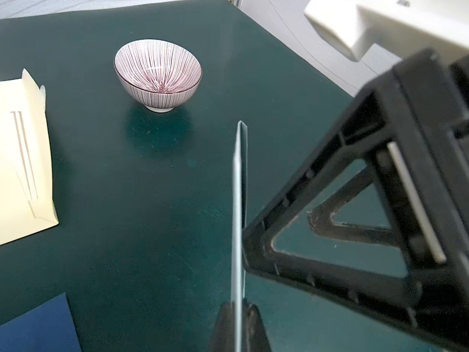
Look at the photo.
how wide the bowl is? 4.5 inches
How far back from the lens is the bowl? 15.3 inches
